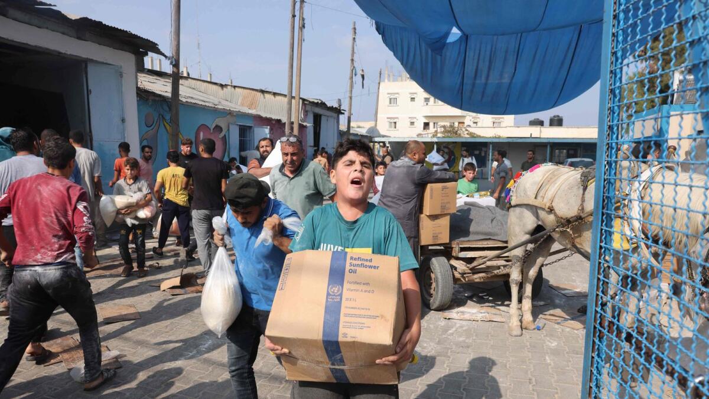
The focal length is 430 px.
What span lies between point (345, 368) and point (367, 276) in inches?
14.3

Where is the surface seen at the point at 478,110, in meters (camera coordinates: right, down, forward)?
(1.44, -1.04, 4.96)

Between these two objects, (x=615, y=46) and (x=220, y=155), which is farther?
(x=220, y=155)

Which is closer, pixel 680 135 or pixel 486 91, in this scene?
pixel 680 135

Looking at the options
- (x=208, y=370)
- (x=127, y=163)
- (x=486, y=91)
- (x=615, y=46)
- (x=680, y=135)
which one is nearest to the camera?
(x=680, y=135)

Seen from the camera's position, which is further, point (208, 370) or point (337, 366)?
point (208, 370)

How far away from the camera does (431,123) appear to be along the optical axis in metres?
54.0

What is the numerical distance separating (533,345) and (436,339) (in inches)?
38.6

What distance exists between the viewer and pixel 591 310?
223cm

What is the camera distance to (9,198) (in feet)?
10.1

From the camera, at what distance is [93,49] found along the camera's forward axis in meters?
9.00

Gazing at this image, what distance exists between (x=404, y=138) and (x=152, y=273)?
923 inches

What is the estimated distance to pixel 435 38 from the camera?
12.6 feet

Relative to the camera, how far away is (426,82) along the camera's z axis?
469cm

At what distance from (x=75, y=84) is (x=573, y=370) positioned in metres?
10.7

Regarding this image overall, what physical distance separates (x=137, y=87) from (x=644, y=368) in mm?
12130

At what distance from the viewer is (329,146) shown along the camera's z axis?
1174 inches

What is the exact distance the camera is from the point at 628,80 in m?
2.01

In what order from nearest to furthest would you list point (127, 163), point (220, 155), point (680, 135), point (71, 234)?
point (680, 135) < point (71, 234) < point (127, 163) < point (220, 155)

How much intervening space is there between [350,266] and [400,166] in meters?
3.55

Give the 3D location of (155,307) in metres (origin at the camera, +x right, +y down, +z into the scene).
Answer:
(-2.47, 1.33, 5.28)

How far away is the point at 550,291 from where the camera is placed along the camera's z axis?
6.19m

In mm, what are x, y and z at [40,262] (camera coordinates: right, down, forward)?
(-2218, 442, 3004)
